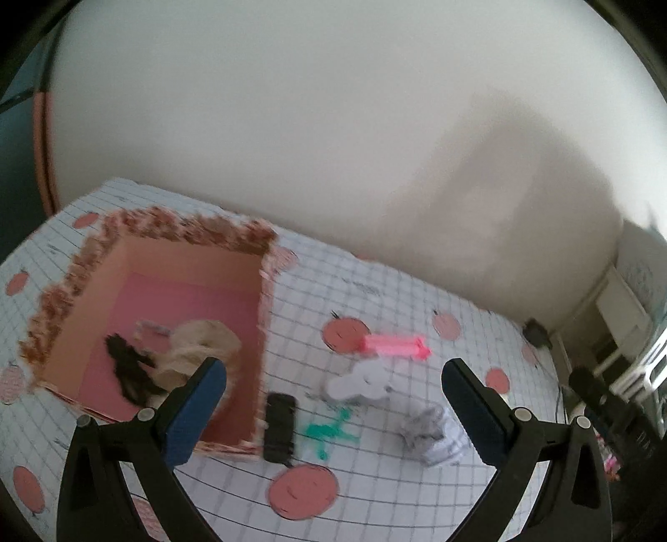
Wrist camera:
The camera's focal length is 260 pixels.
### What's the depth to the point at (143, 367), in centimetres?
19.5 cm

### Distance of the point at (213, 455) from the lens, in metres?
0.175 m

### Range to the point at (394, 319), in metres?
0.371 m

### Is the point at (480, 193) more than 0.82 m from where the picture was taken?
nope

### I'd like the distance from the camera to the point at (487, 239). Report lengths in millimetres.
449 mm

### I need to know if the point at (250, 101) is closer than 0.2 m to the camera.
nope

